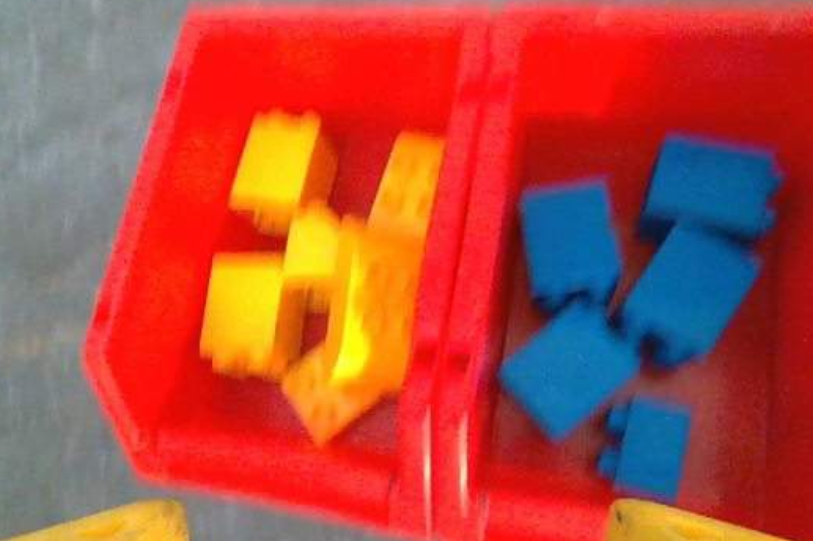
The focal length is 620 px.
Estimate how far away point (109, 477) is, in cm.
27.6
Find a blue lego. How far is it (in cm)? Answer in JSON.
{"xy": [568, 370], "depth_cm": 21.1}
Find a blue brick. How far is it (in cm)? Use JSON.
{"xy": [711, 184], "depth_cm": 21.9}
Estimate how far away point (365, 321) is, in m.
0.220
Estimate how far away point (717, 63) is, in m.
0.199
